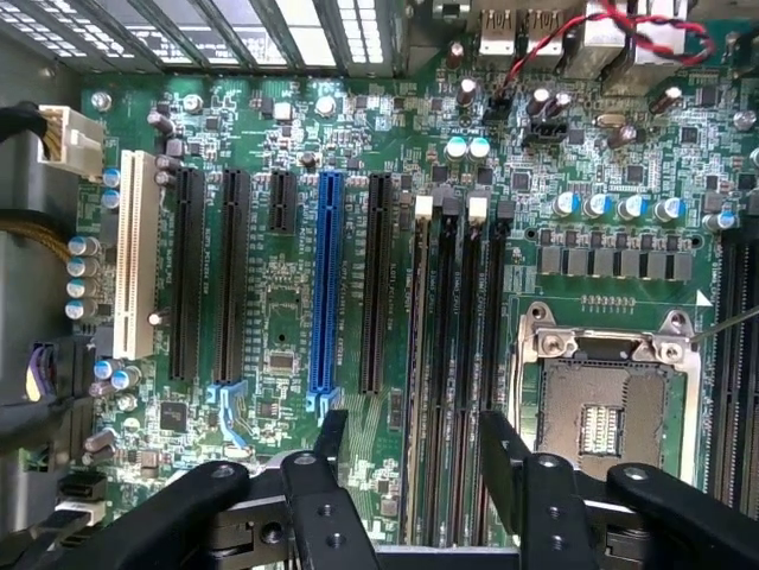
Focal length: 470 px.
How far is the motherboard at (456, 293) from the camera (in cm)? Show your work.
Physical span: about 27.6 cm
Edges: (77, 321), (721, 275)
Span in the image = sqrt((721 - 77)^2 + (321 - 275)^2) = 646 px
Distance = focal length * physical span / span in the image = 470 * 27.6 / 646 = 20.1 cm
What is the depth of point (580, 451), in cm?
19.2
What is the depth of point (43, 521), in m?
0.202
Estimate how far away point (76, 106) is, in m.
0.206
